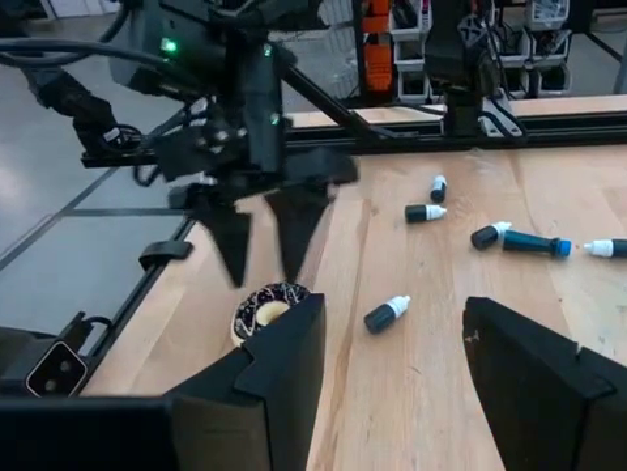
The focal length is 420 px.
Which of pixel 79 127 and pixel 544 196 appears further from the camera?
pixel 79 127

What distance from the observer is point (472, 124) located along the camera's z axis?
0.595 metres

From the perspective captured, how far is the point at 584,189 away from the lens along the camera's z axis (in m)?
0.489

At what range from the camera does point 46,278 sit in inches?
76.79

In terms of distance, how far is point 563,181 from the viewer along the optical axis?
0.508m

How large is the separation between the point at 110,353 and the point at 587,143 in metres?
0.645

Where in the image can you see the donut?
(269, 312)

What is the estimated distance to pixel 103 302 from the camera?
1.750m

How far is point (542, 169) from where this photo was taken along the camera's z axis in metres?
0.537

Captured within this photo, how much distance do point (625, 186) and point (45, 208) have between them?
9.029ft

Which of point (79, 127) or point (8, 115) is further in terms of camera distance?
point (8, 115)

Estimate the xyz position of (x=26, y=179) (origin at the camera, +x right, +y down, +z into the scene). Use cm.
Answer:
(-181.1, -35.2, 284.3)

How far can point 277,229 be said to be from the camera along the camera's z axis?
0.333 m

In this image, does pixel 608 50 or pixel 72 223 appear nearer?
pixel 72 223

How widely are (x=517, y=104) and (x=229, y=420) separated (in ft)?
2.520

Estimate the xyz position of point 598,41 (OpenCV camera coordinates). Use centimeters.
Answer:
(221.6, -150.9, 306.3)

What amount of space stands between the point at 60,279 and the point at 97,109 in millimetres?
1475

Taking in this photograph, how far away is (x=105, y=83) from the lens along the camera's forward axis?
12.764 feet
